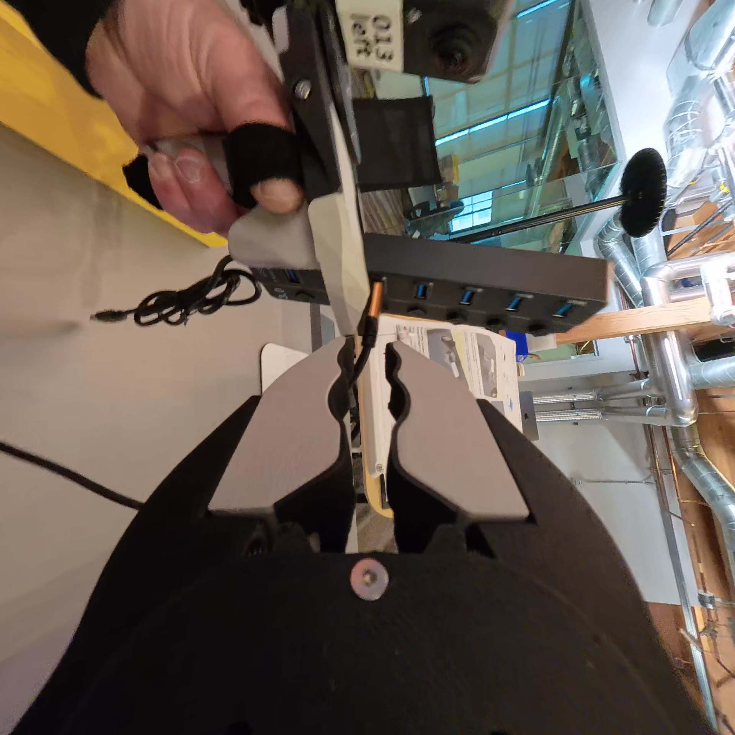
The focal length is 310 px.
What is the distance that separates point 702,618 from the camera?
10.755 feet

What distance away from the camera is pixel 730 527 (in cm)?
235.9

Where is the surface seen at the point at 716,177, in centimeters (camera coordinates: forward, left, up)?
(262.1, -296.9, 161.6)

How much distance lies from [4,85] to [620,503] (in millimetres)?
5322

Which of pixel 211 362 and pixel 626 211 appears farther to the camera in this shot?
pixel 626 211

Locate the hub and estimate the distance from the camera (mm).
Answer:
[497,266], 138 mm

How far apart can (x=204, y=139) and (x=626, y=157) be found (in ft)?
12.278

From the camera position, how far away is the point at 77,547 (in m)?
0.251

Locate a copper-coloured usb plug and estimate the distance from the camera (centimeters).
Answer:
(376,298), 14.3 centimeters

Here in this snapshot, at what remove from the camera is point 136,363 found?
31.2 centimetres

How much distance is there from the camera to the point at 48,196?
262mm

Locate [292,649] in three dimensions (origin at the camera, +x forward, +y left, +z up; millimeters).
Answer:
(42, 10, -38)

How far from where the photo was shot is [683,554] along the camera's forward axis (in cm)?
343.5

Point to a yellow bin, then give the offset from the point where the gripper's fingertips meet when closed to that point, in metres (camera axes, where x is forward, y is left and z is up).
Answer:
(48, 99), offset (0.075, 0.227, 0.180)

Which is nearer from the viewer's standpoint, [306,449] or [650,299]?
[306,449]

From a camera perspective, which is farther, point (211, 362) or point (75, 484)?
point (211, 362)

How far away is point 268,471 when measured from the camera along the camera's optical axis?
0.070 meters

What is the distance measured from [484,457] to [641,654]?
0.038m

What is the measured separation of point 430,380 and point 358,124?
151.5cm

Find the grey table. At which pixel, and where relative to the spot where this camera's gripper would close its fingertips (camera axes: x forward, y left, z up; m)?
(99,378), offset (0.137, 0.244, -0.020)

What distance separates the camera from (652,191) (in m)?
1.457
